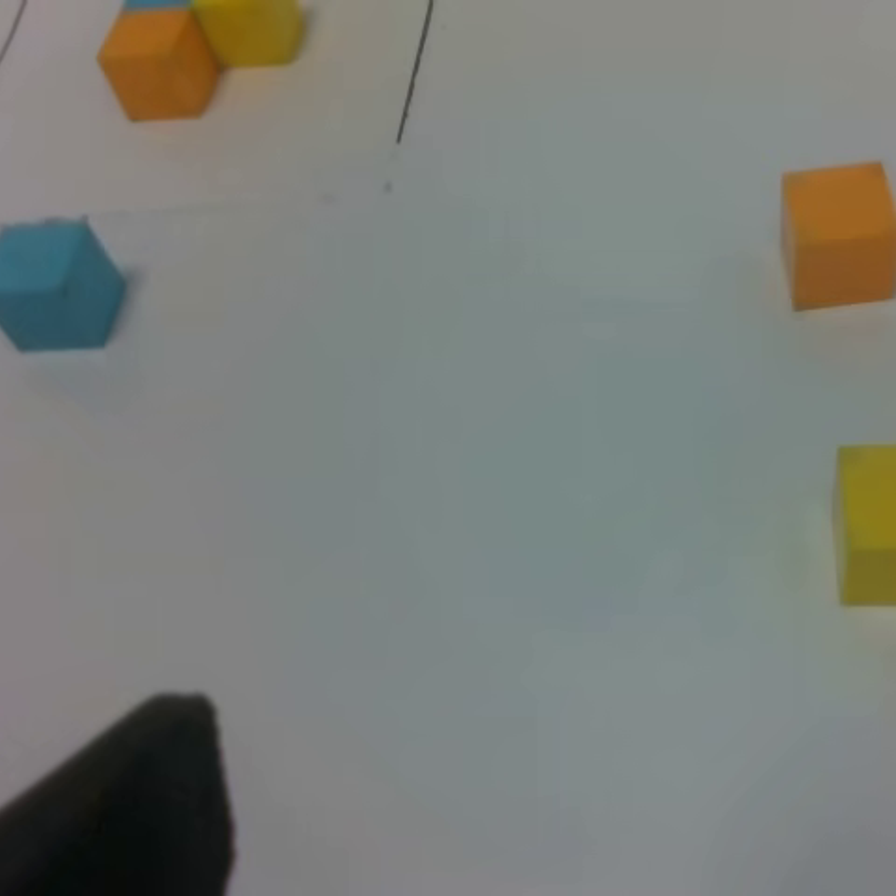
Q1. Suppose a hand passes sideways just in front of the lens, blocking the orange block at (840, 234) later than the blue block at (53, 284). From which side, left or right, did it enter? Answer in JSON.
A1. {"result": "left"}

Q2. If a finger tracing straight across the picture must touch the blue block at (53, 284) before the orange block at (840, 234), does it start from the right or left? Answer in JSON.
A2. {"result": "left"}

